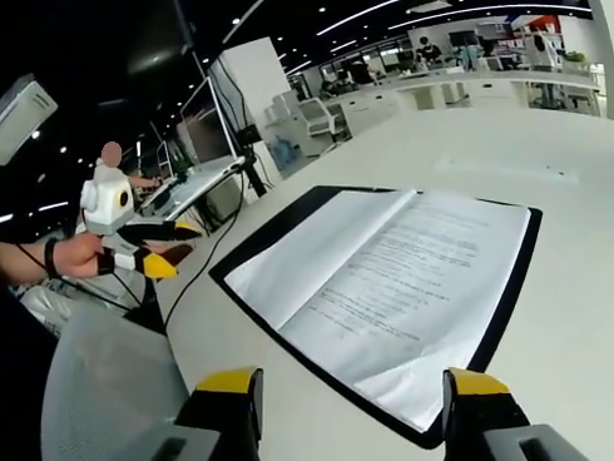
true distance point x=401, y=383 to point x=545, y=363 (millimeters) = 120
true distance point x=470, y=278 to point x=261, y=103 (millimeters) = 4708
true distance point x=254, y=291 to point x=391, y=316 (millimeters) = 209
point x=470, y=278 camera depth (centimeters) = 22
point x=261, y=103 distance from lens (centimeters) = 422
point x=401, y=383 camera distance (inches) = 6
